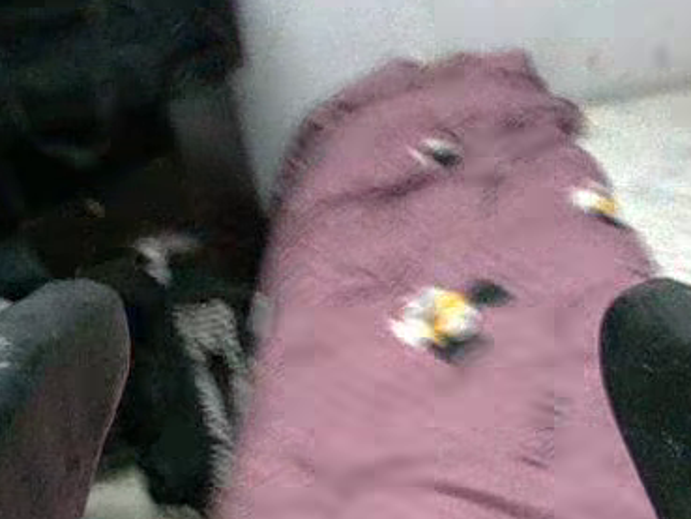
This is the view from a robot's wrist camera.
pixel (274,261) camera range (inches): 40
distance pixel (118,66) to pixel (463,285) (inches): 20
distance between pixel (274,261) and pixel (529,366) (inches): 17
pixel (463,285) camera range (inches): 32
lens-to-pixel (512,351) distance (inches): 28
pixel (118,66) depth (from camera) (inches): 38
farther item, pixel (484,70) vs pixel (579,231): pixel (484,70)
